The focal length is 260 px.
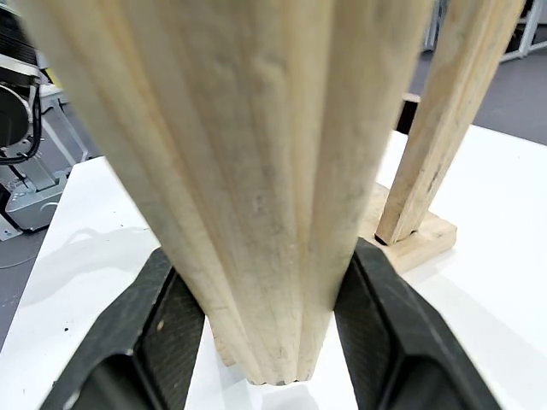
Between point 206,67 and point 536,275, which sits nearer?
point 206,67

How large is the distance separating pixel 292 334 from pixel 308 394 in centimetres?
13.0

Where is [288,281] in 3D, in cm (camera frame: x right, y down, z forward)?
(0.4, 1.5, 6.5)

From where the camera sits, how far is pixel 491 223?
0.272m

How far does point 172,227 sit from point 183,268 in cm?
1.3

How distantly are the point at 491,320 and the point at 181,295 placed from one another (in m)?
0.240

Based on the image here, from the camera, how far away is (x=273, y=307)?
0.072m

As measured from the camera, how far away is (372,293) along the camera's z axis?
6.0cm

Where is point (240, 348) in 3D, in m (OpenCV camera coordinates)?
(-0.011, 0.046, 0.094)

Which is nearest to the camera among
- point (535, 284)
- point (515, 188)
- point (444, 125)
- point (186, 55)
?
point (186, 55)

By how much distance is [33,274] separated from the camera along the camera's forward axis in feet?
1.138

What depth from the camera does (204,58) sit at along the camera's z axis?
3.5cm

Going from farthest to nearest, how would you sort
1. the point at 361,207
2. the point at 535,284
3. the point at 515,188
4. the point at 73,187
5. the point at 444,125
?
the point at 73,187 > the point at 515,188 > the point at 535,284 > the point at 444,125 > the point at 361,207

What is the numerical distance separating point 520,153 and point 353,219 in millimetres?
448

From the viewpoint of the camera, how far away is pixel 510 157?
13.75 inches

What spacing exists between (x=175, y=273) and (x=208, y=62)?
49mm

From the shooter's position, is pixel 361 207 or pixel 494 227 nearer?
pixel 361 207

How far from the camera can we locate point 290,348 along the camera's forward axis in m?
0.094

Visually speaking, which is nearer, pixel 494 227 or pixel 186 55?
pixel 186 55

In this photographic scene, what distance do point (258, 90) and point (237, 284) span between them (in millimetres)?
45

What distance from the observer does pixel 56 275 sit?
0.336m

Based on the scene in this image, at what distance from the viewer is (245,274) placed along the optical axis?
6.2 cm

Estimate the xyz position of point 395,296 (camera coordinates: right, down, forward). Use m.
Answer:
(0.028, 0.017, 0.059)
